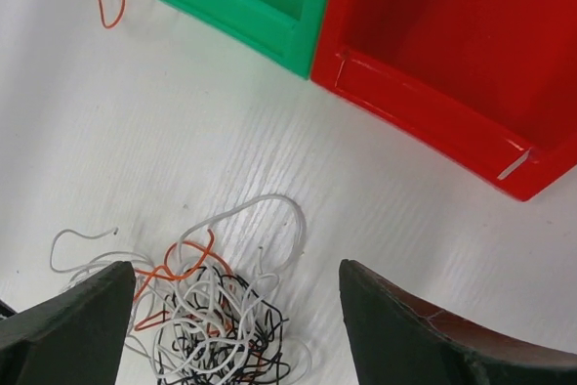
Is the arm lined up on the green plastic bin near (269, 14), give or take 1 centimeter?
Nope.

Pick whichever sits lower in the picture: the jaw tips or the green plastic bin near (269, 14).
The jaw tips.

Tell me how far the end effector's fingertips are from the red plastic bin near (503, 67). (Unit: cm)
18.0

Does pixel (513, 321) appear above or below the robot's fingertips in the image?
Below.

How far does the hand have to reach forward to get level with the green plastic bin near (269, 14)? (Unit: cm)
13.4

